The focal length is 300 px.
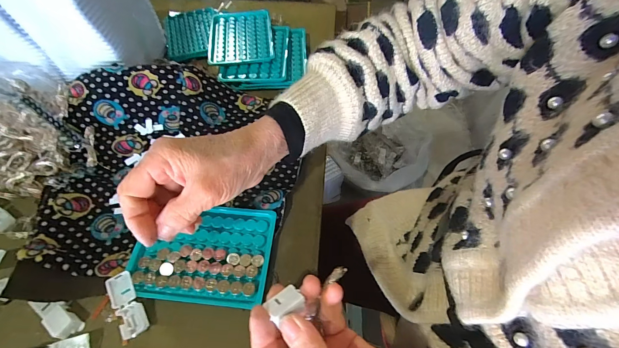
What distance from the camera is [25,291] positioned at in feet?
0.863

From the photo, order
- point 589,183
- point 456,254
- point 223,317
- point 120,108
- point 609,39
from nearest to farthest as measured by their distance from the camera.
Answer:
1. point 589,183
2. point 609,39
3. point 456,254
4. point 223,317
5. point 120,108

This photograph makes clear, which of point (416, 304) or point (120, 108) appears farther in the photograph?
point (120, 108)

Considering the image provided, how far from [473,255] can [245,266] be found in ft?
0.630

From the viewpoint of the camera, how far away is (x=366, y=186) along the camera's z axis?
3.283ft

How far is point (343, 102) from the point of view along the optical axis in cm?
29.0

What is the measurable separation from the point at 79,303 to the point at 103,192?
4.44 inches

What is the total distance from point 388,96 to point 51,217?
36.8 cm

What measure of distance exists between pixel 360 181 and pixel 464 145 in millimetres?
541

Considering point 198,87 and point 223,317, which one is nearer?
point 223,317

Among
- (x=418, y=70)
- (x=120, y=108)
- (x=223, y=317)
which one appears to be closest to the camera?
(x=223, y=317)

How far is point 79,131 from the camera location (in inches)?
13.99

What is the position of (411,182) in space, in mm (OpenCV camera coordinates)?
(352, 31, 1031)

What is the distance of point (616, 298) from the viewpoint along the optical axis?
0.438ft

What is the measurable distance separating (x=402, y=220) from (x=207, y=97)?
31.5 centimetres

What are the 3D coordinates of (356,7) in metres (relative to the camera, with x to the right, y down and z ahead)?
(0.262, -0.931, 1.665)

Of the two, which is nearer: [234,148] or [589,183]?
[589,183]

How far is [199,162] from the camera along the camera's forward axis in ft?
0.726

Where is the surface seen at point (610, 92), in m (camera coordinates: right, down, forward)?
(0.146, -0.040, 0.145)

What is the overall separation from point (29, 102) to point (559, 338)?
20.84 inches

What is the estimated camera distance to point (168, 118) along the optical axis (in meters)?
0.365

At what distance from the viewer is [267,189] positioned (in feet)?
1.095

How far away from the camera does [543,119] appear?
0.194 meters
